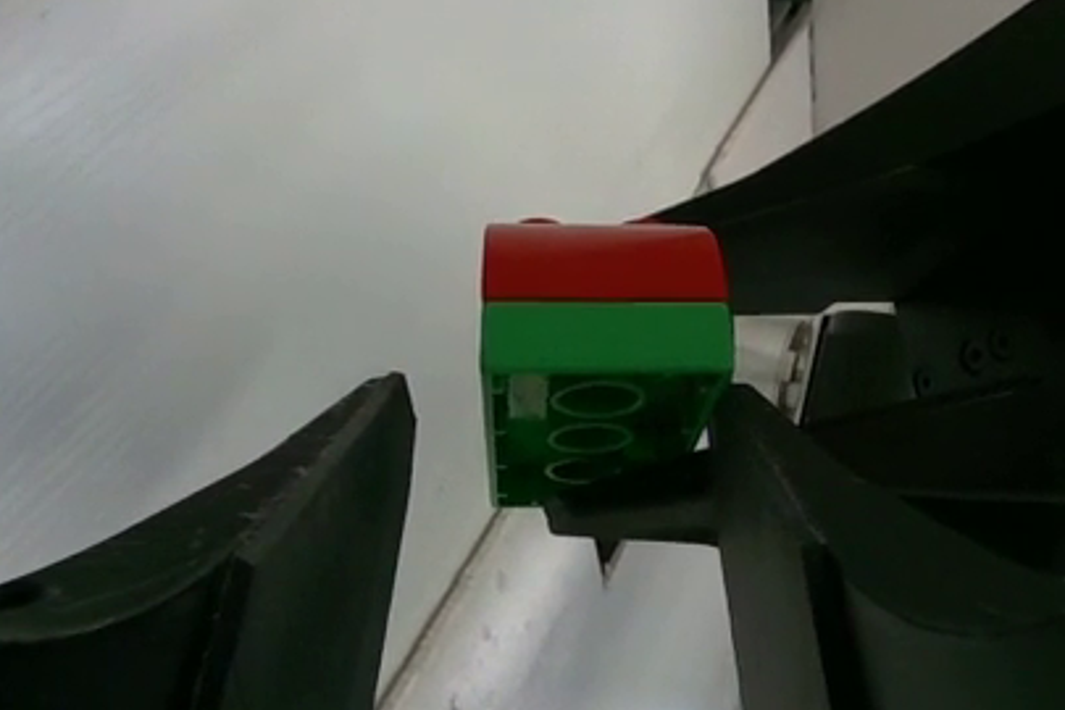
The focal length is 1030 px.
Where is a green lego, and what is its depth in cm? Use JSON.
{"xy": [600, 387], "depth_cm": 13.5}
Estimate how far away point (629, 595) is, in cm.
58.9
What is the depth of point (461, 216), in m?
0.38
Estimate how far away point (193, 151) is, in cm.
25.7
